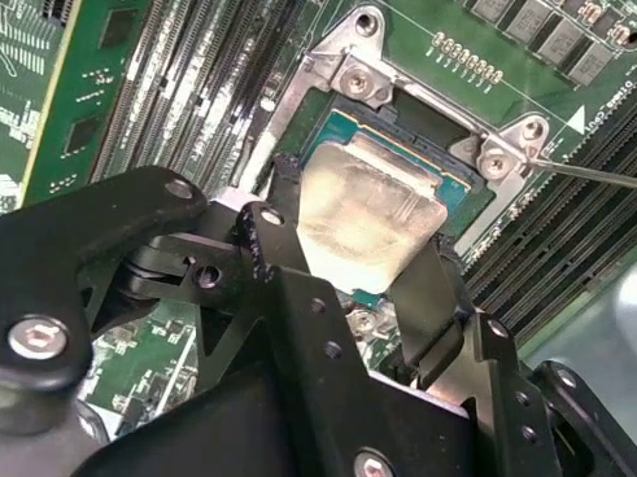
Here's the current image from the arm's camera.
### Quick one: depth of the cpu at (371, 218), in centimetres? Answer in JSON.
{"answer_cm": 14.6}

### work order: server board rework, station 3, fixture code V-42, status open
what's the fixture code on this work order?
it's V-42

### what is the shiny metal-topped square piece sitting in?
it's sitting in the socket on the green circuit board.

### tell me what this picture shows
a black robotic gripper is reaching around a processor in its socket on a green motherboard, with rows of memory slots on both sides.

### Compute the depth of the surface at (401, 464) in camera coordinates. In centimetres, please. Answer in JSON.
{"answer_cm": 6.4}

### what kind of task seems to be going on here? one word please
assembly

